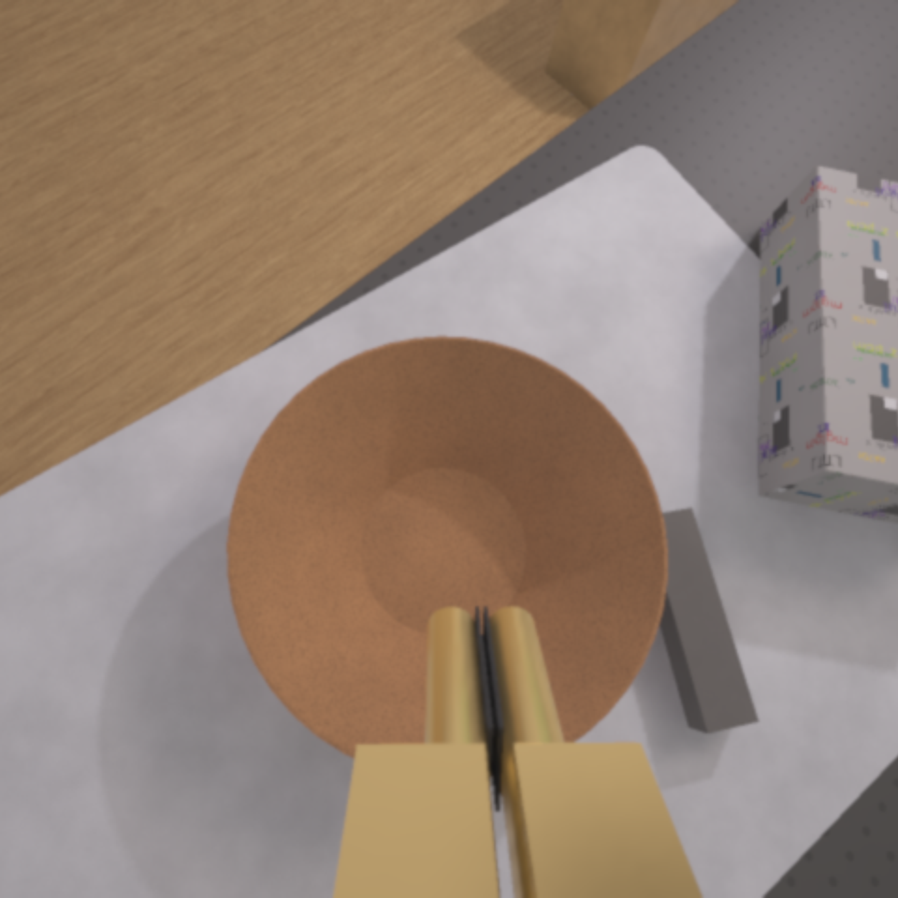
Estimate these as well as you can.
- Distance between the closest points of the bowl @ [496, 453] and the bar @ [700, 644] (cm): 3 cm
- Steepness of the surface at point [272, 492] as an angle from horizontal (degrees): 43°
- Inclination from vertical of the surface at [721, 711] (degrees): 90°
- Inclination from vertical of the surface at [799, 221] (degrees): 0°
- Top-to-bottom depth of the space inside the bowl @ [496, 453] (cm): 5 cm
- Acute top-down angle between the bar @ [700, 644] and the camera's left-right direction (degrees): 79°
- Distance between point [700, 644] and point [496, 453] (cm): 15 cm
